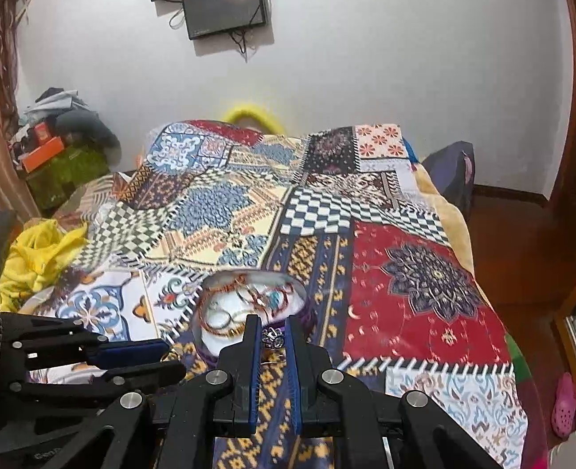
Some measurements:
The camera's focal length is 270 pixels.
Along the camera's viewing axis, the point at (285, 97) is 129 cm out.
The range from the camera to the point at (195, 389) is 7 cm.
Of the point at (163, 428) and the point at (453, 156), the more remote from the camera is the point at (453, 156).
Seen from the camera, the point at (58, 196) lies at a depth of 122 cm.
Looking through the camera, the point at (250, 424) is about 6 cm away.
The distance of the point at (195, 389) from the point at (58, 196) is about 180 cm.
